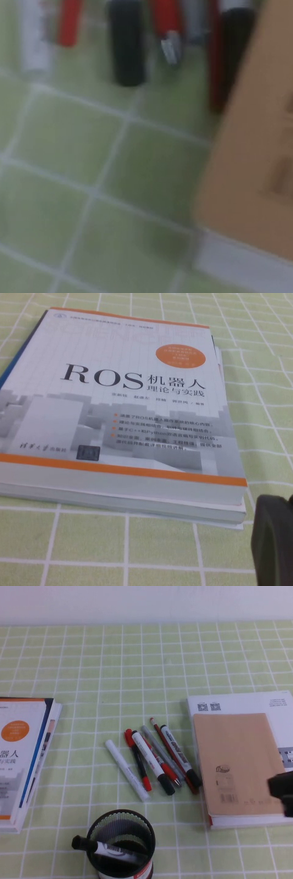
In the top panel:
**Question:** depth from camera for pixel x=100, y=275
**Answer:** Around 12.1 in.

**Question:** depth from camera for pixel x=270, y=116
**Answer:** Around 11.1 in.

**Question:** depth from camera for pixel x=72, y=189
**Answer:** Around 12.8 in.

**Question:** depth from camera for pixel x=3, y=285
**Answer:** Around 12.4 in.

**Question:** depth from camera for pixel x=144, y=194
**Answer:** Around 12.5 in.

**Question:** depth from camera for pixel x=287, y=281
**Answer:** Around 10.6 in.

